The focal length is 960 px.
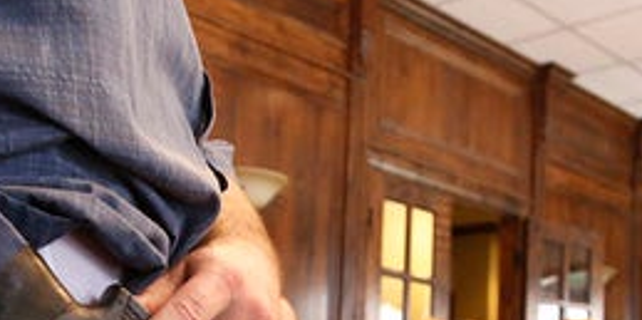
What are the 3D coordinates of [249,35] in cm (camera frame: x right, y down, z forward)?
(-31, -51, 410)

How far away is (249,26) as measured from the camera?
13.5 feet

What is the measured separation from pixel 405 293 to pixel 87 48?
440 cm

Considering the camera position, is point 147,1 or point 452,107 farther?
point 452,107

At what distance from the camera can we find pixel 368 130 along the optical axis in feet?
15.3

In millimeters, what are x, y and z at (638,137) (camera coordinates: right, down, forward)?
(2109, -129, 6989)

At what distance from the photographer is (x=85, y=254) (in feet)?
1.86

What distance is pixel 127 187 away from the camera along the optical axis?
0.59 meters

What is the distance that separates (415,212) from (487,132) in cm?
83

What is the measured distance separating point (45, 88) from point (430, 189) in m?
4.63

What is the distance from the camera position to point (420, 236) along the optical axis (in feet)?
16.5

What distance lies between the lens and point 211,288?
0.58 metres

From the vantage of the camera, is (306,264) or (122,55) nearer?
(122,55)

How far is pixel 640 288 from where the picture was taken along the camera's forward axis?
274 inches

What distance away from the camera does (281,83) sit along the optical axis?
13.9ft

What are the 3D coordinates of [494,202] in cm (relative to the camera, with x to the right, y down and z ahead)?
(94, 24, 558)

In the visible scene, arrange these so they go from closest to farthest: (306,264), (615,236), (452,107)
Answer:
(306,264) < (452,107) < (615,236)

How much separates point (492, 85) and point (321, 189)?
1.65 metres

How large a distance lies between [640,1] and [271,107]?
2.00 metres

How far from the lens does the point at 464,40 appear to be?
5.35 metres

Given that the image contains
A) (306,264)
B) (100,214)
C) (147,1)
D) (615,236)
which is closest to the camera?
(100,214)

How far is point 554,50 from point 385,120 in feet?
4.45
